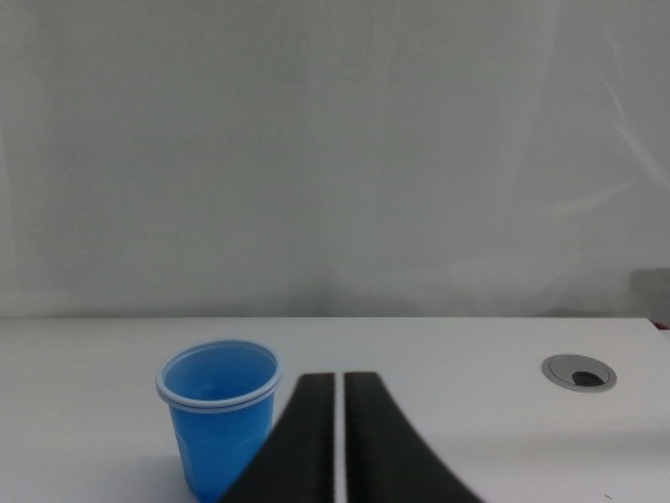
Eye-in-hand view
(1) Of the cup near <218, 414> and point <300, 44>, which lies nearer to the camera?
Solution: the cup near <218, 414>
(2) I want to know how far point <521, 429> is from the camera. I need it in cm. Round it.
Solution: 44 centimeters
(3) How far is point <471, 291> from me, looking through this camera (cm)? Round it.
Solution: 65 centimeters
